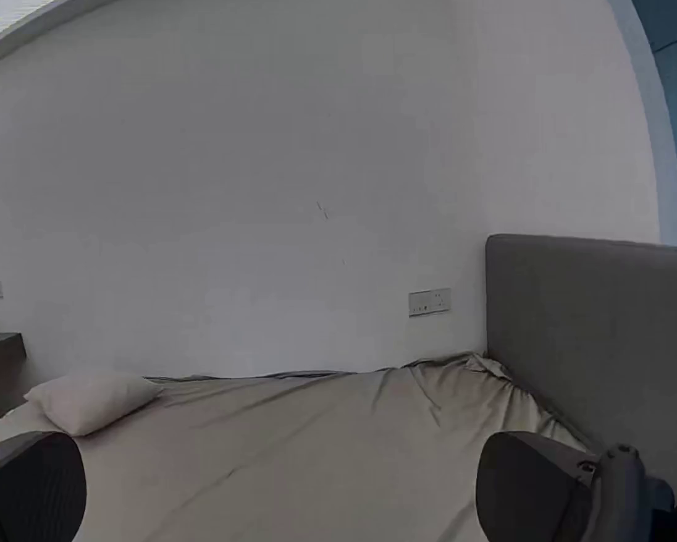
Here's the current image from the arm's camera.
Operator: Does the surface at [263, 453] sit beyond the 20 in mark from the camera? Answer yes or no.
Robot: yes
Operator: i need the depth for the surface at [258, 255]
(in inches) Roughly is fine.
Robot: 53 in
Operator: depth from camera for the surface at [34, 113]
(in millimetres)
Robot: 1176 mm
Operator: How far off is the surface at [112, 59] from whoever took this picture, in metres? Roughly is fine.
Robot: 1.18 m
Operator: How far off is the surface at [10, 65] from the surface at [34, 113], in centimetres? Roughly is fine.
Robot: 46 cm
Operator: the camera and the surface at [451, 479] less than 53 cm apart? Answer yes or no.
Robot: no
